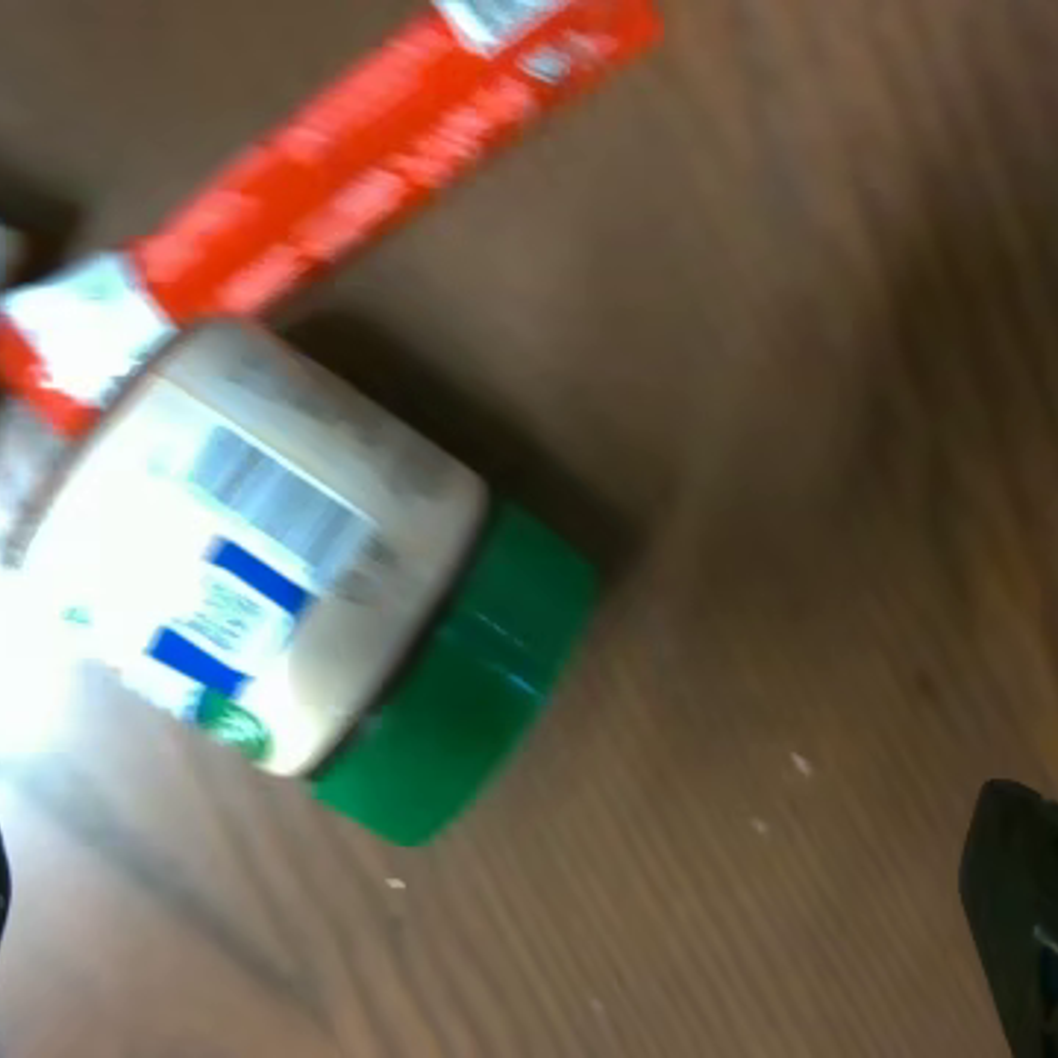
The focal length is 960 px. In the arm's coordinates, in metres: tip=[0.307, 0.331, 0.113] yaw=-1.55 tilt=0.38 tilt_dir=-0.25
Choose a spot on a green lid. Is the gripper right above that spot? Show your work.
Green lid: at (427, 747)
Where the gripper would land: (429, 716)
Gap right in the image ≈ 0.000 m
Gap up in the image ≈ -0.006 m
Image right, in the arm's axes = (cos(yaw), sin(yaw)) = (cos(-1.55), sin(-1.55)) = (0.021, -1.000)
Image up, in the arm's axes = (-sin(yaw), cos(yaw)) = (1.000, 0.021)
Move = gap right * image right + gap up * image up = 0.000 * (0.021, -1.000) + (-0.006) * (1.000, 0.021) = (-0.006, 0.000) m
Target = tip + move = (0.307, 0.331) + (-0.006, 0.000) = (0.301, 0.331) m
Distance to move = sqrt((-0.006)^2 + 0.000^2) = 0.006 m
Lined up (within 0.02 m)? 0.006 < 0.02, so yes
